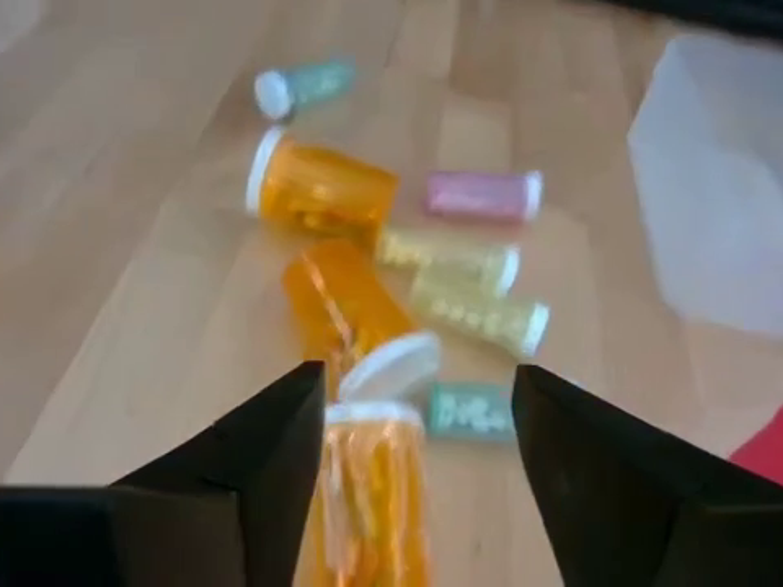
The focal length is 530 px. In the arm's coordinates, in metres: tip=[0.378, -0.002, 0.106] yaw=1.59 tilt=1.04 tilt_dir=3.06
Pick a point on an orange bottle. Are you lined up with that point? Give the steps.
Orange bottle: pixel (367, 488)
Spot straight below the gripper: (369, 505)
Offset right in the picture ~ -0.001 m
Offset up in the picture ~ 0.005 m
Picture right, in the arm's axes = (cos(yaw), sin(yaw)) = (cos(1.59), sin(1.59)) = (-0.019, 1.000)
Picture up, in the arm's axes = (-sin(yaw), cos(yaw)) = (-1.000, -0.019)
Move = offset right * picture right + offset up * picture up = -0.001 * (-0.019, 1.000) + 0.005 * (-1.000, -0.019) = (-0.005, -0.001) m
Goal = tip + move = (0.378, -0.002) + (-0.005, -0.001) = (0.373, -0.003) m
Distance to move = sqrt((-0.005)**2 + (-0.001)**2) = 0.005 m
Lined up (within 0.02 m)? 0.005 < 0.02, so yes
